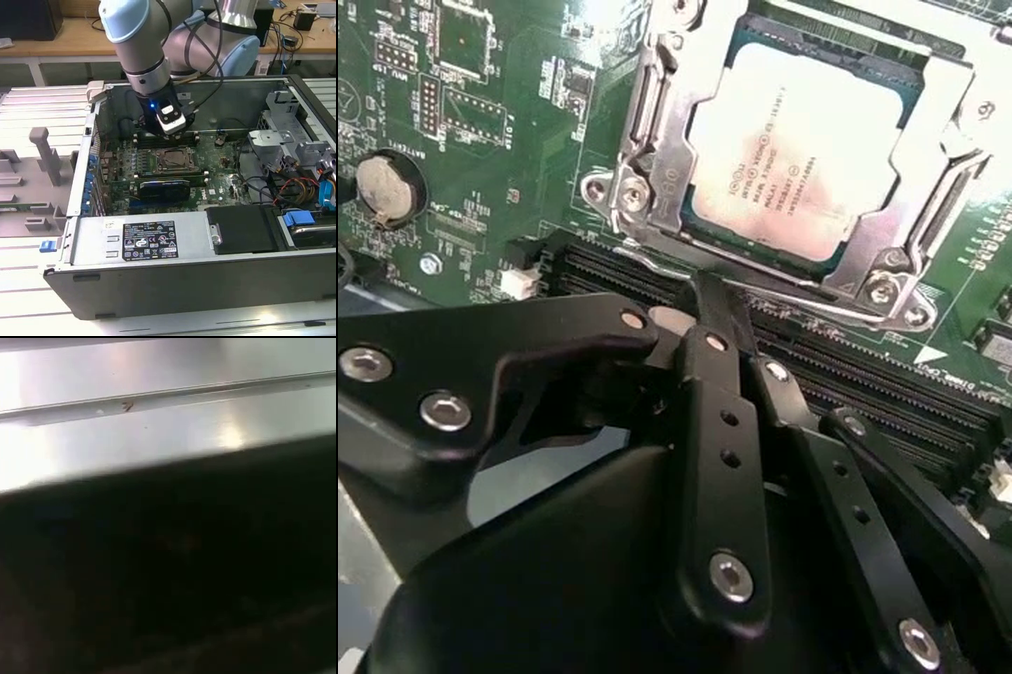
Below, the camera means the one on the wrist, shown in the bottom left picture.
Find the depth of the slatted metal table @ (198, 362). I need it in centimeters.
21.7 centimeters

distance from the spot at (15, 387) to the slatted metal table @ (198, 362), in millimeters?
99 millimeters

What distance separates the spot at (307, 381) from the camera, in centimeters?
22.6 centimeters

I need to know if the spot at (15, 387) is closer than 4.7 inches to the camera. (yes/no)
no

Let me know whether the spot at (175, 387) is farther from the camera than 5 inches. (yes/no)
yes

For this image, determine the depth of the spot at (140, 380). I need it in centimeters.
21.1 centimeters

